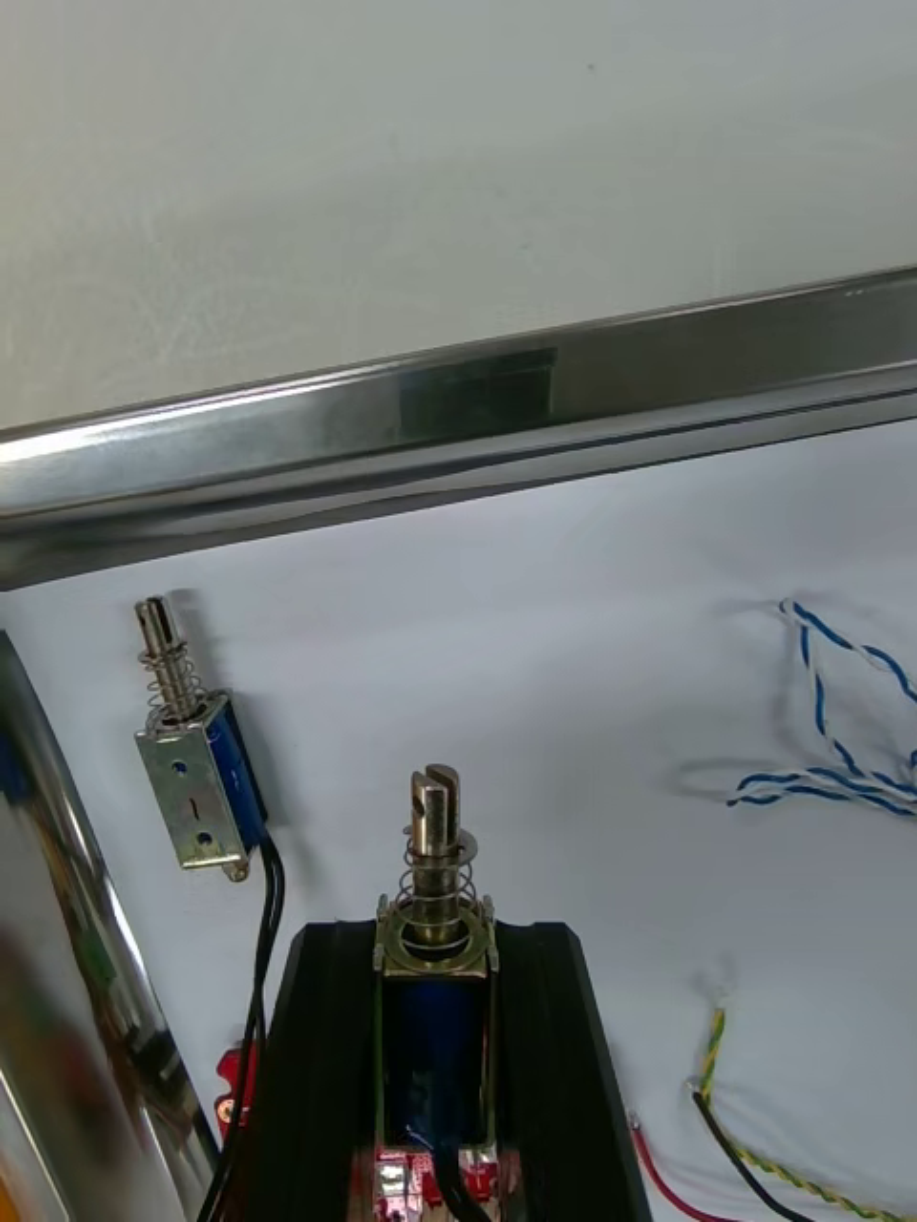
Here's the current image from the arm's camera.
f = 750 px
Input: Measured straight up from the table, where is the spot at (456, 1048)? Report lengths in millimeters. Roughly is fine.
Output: 62
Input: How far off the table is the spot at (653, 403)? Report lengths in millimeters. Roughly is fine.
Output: 31
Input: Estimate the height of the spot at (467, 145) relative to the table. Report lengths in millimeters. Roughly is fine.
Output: 0
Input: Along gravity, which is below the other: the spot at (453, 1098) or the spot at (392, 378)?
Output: spot at (392, 378)
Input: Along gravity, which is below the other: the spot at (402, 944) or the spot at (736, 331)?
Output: spot at (736, 331)
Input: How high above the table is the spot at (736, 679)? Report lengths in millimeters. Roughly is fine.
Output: 0
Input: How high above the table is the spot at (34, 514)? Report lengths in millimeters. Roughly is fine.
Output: 30
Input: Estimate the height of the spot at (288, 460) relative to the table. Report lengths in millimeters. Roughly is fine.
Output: 31
